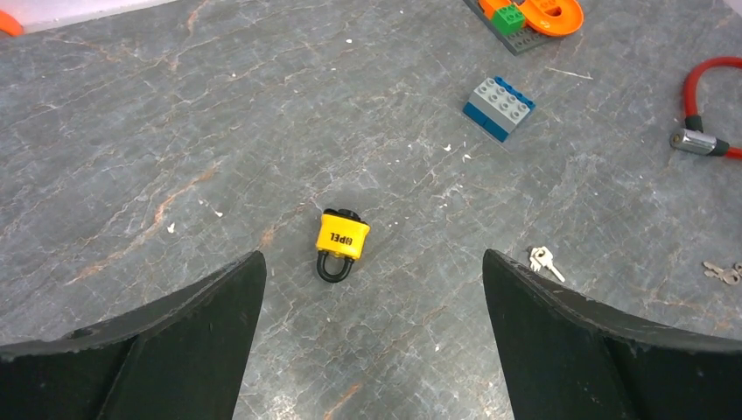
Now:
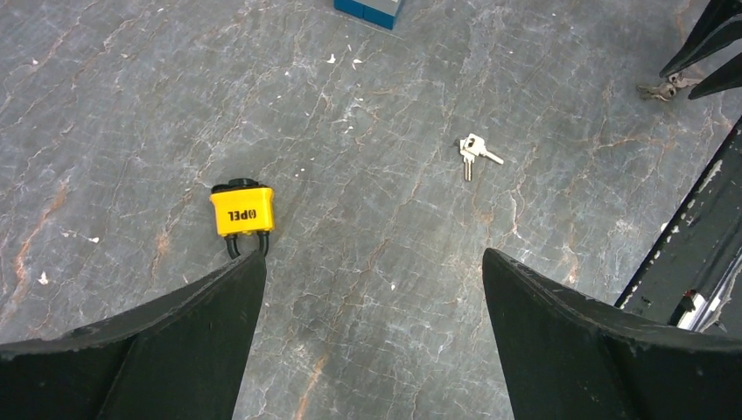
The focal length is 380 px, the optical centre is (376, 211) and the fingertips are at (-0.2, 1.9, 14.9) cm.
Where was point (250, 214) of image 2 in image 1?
[347, 241]
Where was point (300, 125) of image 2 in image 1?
[406, 188]
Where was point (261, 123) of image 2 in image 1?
[376, 175]
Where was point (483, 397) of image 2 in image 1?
out of view
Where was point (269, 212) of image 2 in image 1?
[361, 245]
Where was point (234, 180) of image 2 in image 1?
[344, 210]
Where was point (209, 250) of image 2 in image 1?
[300, 257]
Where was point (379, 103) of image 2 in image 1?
[474, 194]
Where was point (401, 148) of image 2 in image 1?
[481, 236]
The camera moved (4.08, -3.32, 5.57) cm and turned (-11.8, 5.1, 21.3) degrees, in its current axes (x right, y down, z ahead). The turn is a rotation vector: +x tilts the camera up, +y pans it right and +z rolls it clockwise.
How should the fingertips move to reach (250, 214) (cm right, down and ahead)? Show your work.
Same point in image 1: (347, 241)
Lens distortion: small
Without the rotation = (347, 241) rotated by (11.8, -5.1, -21.3) degrees = (312, 179)
Disparity in x = 312 - 250 = 62 px
Pixels from centre = 312 - 376 = -64 px
Depth = (focal length × move right - pixels from centre × move ahead) / disparity = (380 × 4.08 - (-64) × 5.57) / 62 = (1550.4 - (-356.48)) / 62 = 1906.88 / 62 = 30.8 cm
Right of the camera = (x - centre x) × depth / focal length = (250 - 376) × 30.8 / 380 = -10.2 cm
Down from the camera = (y - centre y) × depth / focal length = (214 - 211) × 30.8 / 380 = 0.2 cm
Offset = (right, down, depth) - fingertips = (-10.2, 0.2, 30.8) - (-0.2, 1.9, 14.9) = (-10.0, -1.7, 15.9) cm
If I closed now, would that point be between the fingertips? no
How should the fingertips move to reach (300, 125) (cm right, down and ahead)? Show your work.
Same point in image 1: (406, 188)
Lens distortion: small
Without the rotation = (406, 188) rotated by (11.8, -5.1, -21.3) degrees = (348, 106)
Disparity in x = 348 - 300 = 48 px
Pixels from centre = 348 - 376 = -28 px
Depth = (focal length × move right - pixels from centre × move ahead) / disparity = (380 × 4.08 - (-28) × 5.57) / 48 = (1550.4 - (-155.96)) / 48 = 1706.36 / 48 = 35.5 cm
Right of the camera = (x - centre x) × depth / focal length = (300 - 376) × 35.5 / 380 = -7.1 cm
Down from the camera = (y - centre y) × depth / focal length = (125 - 211) × 35.5 / 380 = -8.0 cm
Offset = (right, down, depth) - fingertips = (-7.1, -8.0, 35.5) - (-0.2, 1.9, 14.9) = (-6.9, -9.9, 20.6) cm
If I closed now, would that point be between the fingertips? no
